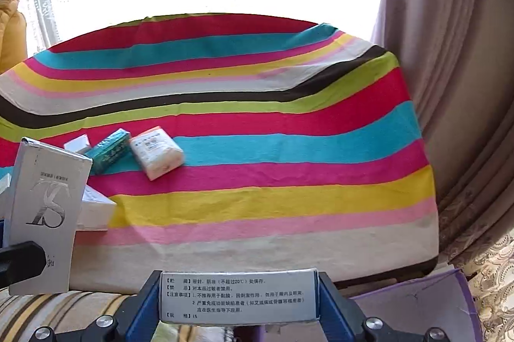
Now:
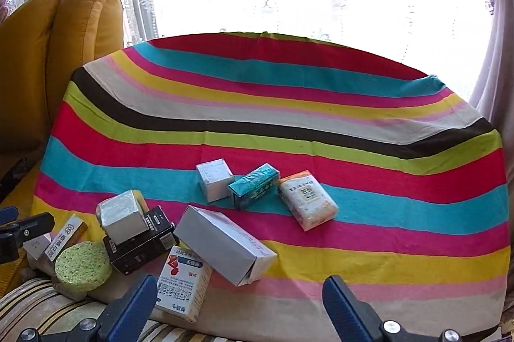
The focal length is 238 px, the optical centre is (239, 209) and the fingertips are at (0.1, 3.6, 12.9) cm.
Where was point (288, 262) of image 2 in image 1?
[134, 211]
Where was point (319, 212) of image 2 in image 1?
[160, 158]
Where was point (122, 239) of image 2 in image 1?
[4, 214]
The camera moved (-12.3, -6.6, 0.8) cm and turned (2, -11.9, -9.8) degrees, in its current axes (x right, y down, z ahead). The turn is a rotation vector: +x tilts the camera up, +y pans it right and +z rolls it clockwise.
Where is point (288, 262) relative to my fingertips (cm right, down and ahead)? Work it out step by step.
In image 1: (134, 211)
Lens distortion: too large to triangulate
Depth ≈ 26.7 cm
Right of the camera ≈ 5.7 cm
Down from the camera ≈ 6.2 cm
From the fingertips = (right, down, depth) − fingertips = (5.7, 6.2, 26.7) − (0.1, 3.6, 12.9) = (5.6, 2.6, 13.8) cm
Would the fingertips close on that exact spot? no
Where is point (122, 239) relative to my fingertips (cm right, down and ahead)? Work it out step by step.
In image 1: (4, 214)
Lens distortion: too large to triangulate
Depth ≈ 23.9 cm
Right of the camera ≈ -12.9 cm
Down from the camera ≈ 3.3 cm
From the fingertips = (right, down, depth) − fingertips = (-12.9, 3.3, 23.9) − (0.1, 3.6, 12.9) = (-13.0, -0.3, 11.0) cm
Would the fingertips close on that exact spot? no
